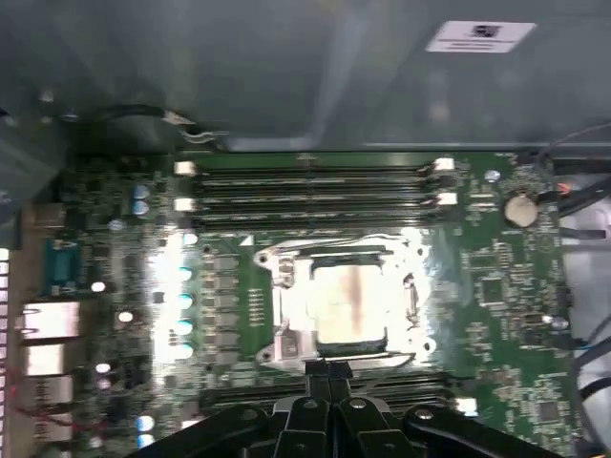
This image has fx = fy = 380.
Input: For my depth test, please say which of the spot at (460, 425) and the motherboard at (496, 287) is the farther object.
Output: The motherboard at (496, 287)
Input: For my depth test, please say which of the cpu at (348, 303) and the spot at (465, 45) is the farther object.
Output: The cpu at (348, 303)
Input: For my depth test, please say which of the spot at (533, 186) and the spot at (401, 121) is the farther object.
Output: The spot at (533, 186)
